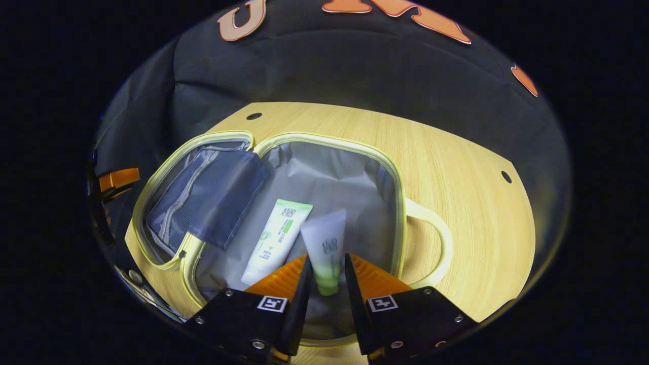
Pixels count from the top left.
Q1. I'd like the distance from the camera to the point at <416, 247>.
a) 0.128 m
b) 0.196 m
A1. b)

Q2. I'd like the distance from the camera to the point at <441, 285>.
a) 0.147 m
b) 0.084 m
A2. a)

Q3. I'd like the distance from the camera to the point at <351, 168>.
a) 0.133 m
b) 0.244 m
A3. b)

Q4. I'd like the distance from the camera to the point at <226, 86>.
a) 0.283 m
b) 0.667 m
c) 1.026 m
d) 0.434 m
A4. d)

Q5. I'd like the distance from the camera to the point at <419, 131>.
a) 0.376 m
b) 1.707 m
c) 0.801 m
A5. a)

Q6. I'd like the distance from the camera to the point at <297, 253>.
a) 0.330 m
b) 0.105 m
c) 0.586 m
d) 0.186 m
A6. d)

